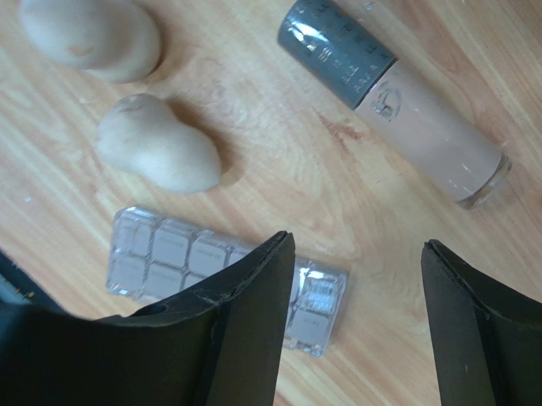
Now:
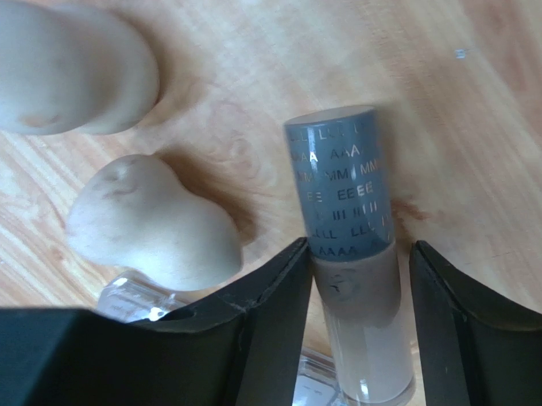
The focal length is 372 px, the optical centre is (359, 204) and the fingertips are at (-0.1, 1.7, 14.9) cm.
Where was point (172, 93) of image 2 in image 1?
[170, 55]
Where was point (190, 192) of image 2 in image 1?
[182, 122]
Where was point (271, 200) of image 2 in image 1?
[243, 131]
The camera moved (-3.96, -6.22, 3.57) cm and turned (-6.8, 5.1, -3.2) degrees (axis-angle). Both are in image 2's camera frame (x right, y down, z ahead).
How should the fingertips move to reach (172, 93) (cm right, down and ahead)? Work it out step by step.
Same point in image 1: (170, 55)
Lens distortion: small
Without the rotation = (170, 55) rotated by (6.8, -5.1, 3.2) degrees = (124, -22)
Disparity in y = -22 - 93 = -115 px
Pixels from centre = -22 - 204 = -226 px
Depth = (focal length × move down - pixels from centre × move ahead) / disparity = (372 × (-6.22) - (-226) × 3.57) / (-115) = (-2313.84 - (-806.82)) / (-115) = -1507.02 / (-115) = 13.1 cm
Right of the camera = (x - centre x) × depth / focal length = (172 - 359) × 13.1 / 372 = -6.6 cm
Down from the camera = (y - centre y) × depth / focal length = (93 - 204) × 13.1 / 372 = -3.9 cm
Offset = (right, down, depth) - fingertips = (-6.6, -3.9, 13.1) - (-0.1, 1.7, 14.9) = (-6.5, -5.6, -1.8) cm
Between the fingers? no
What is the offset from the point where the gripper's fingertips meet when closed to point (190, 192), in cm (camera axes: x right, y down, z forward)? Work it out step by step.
Same point in image 1: (182, 122)
Lens distortion: small
Without the rotation = (182, 122) rotated by (6.8, -5.1, 3.2) degrees = (139, 57)
Disparity in y = 57 - 192 = -135 px
Pixels from centre = 57 - 204 = -147 px
Depth = (focal length × move down - pixels from centre × move ahead) / disparity = (372 × (-6.22) - (-147) × 3.57) / (-135) = (-2313.84 - (-524.79)) / (-135) = -1789.05 / (-135) = 13.3 cm
Right of the camera = (x - centre x) × depth / focal length = (190 - 359) × 13.3 / 372 = -6.0 cm
Down from the camera = (y - centre y) × depth / focal length = (192 - 204) × 13.3 / 372 = -0.4 cm
Offset = (right, down, depth) - fingertips = (-6.0, -0.4, 13.3) - (-0.1, 1.7, 14.9) = (-5.9, -2.1, -1.6) cm
Between the fingers? no
